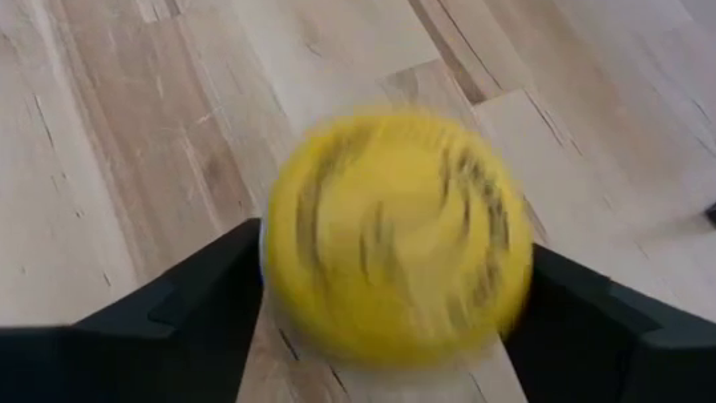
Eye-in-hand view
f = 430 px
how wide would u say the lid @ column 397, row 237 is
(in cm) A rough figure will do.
Around 5 cm

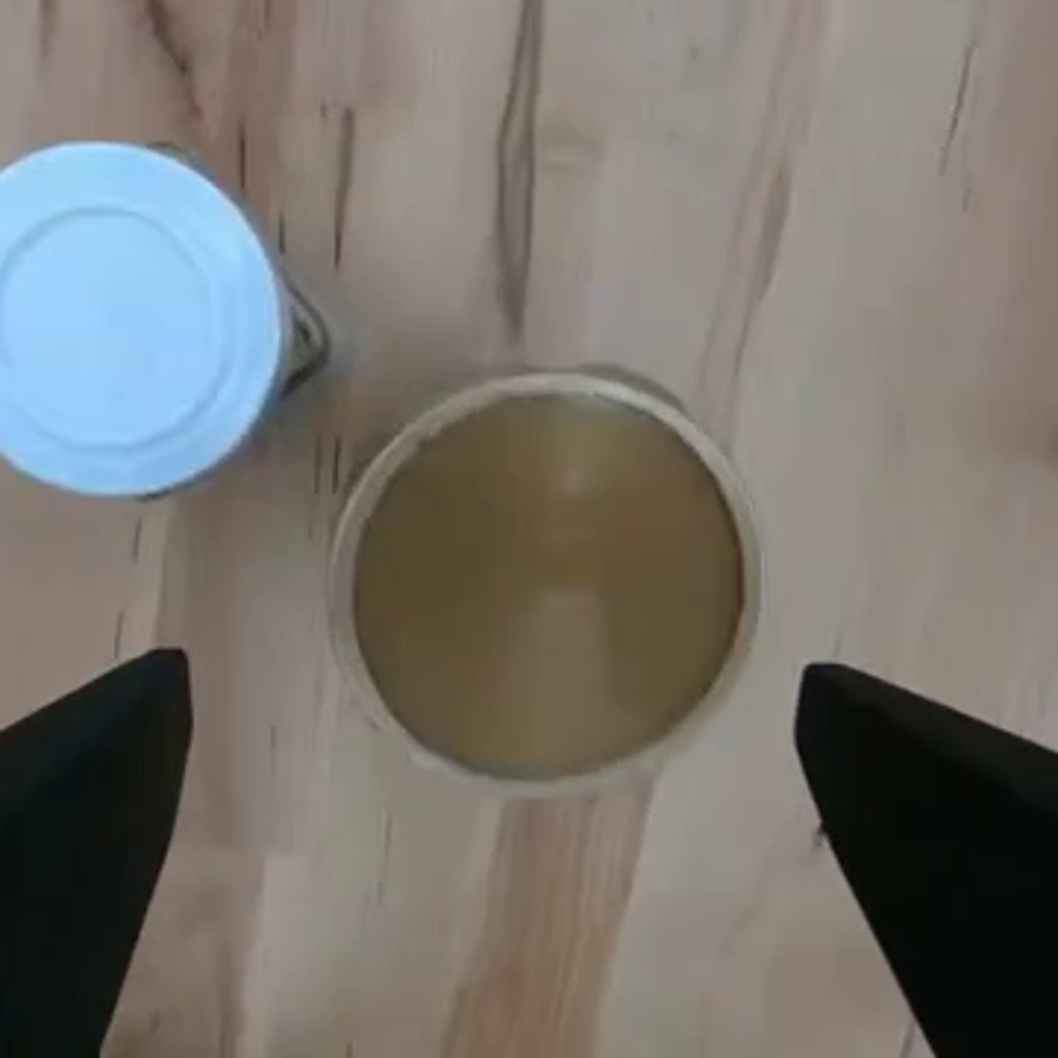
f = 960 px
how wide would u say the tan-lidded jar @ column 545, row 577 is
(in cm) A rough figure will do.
Around 6 cm

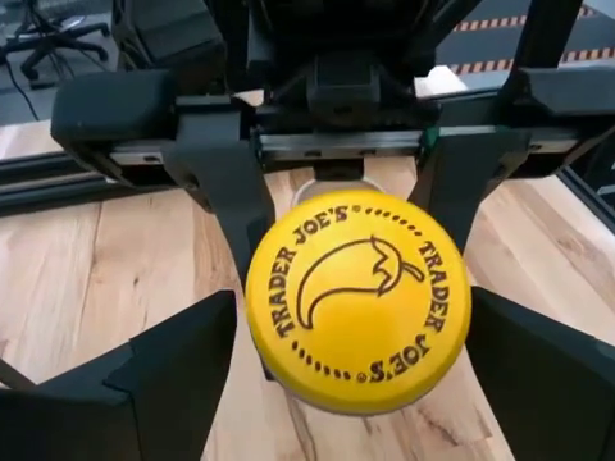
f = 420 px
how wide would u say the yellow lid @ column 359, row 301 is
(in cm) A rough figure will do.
Around 5 cm

